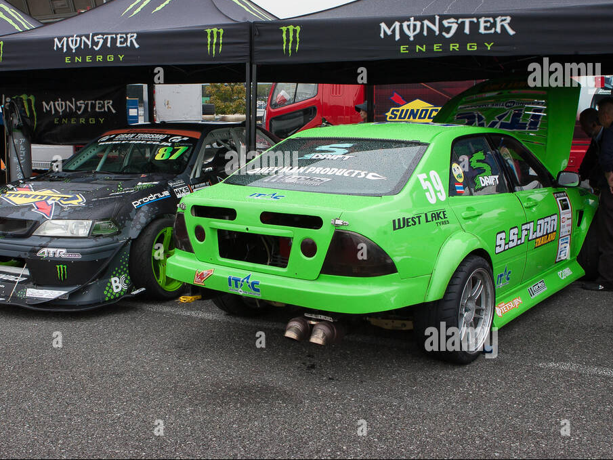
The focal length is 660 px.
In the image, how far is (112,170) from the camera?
230 inches

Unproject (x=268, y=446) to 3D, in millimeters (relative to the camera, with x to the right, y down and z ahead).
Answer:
(-172, 965, 2979)

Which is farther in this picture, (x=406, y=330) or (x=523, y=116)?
(x=523, y=116)

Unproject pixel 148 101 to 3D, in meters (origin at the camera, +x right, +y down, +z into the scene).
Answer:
(-2.77, -2.25, 11.27)

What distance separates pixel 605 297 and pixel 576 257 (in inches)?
15.5

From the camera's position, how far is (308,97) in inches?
444

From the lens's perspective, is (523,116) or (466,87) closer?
(523,116)

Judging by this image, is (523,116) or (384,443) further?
(523,116)

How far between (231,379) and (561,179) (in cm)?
288

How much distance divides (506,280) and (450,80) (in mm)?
4204

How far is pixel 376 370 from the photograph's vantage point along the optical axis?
389cm

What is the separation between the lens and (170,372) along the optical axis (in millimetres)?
3800

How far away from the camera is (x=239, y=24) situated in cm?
560

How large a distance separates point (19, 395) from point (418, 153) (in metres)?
2.66

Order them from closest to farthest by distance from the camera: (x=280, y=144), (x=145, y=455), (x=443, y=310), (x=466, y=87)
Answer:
(x=145, y=455), (x=443, y=310), (x=280, y=144), (x=466, y=87)

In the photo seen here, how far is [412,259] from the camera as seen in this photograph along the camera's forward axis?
3.51 m

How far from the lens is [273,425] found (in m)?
3.18

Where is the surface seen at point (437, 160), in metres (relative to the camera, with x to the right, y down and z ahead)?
(0.79, -0.43, 4.03)

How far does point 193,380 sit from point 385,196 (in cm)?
148

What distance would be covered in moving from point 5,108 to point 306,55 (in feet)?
15.3

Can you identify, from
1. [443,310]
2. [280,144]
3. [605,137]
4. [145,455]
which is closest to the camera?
[145,455]

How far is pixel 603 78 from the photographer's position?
797 centimetres

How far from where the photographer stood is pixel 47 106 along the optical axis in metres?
8.84
